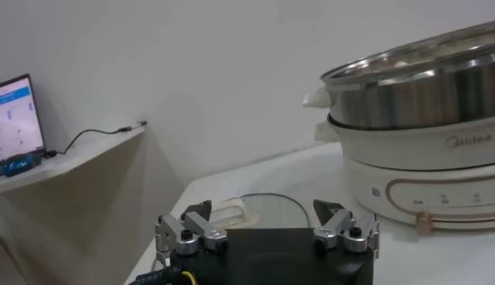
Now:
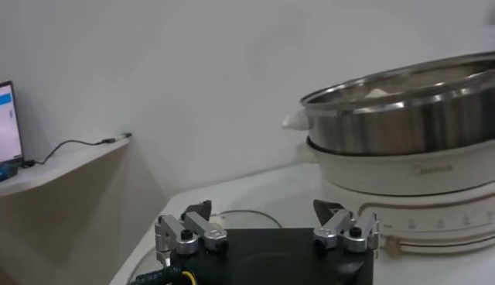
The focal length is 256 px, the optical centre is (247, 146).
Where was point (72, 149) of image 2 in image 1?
[90, 139]
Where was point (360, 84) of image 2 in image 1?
[384, 58]
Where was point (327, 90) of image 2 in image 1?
[348, 66]
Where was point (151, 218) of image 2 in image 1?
[172, 205]
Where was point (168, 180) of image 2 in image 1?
[184, 166]
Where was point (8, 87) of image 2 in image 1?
[26, 80]
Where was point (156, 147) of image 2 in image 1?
[171, 134]
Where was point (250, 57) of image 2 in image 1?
[263, 38]
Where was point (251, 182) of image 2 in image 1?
[268, 166]
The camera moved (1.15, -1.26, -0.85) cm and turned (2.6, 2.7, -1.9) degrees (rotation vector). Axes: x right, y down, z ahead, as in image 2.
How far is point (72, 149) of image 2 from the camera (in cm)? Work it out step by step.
Same point in image 1: (90, 139)
Lens distortion: small
With the camera's turn undone = (90, 139) rotated by (-2.6, -2.7, 1.9) degrees = (73, 145)
Disparity in y = 145 − 149 = -4 px, too small to triangulate
Depth by eye ≈ 73.6 cm
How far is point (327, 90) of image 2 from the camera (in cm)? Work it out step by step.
Same point in image 1: (348, 66)
Lens distortion: small
With the camera's turn undone = (348, 66) rotated by (-2.6, -2.7, 1.9) degrees = (335, 83)
Disparity in x = 335 − 327 = 8 px, too small to triangulate
Depth by eye ≈ 50.9 cm
